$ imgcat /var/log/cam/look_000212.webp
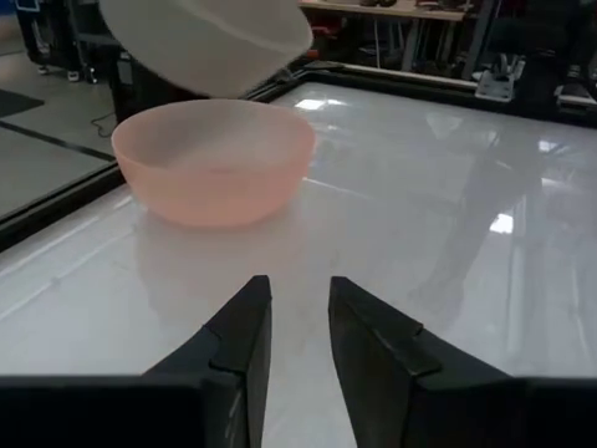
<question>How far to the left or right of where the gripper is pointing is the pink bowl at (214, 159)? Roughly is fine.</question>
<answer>7cm left</answer>
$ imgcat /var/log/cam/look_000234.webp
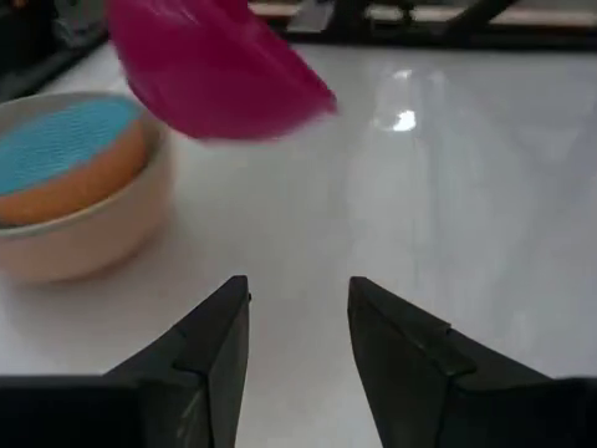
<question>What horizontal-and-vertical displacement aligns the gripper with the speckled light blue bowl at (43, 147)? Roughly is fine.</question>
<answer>16cm left / 2cm up</answer>
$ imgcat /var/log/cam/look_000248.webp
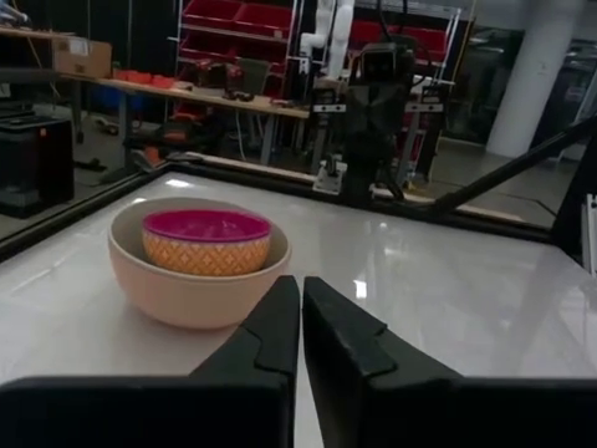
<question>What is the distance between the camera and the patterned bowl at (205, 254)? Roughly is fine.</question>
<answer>34cm</answer>
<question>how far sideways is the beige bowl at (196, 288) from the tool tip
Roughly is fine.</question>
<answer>7cm left</answer>
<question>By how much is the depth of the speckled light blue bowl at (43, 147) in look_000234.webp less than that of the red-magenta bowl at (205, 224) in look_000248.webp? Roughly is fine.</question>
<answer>15cm</answer>
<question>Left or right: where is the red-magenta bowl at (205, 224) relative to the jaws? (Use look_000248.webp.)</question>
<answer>left</answer>
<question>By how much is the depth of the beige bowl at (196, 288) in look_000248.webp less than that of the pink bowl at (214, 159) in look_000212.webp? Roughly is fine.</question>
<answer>11cm</answer>
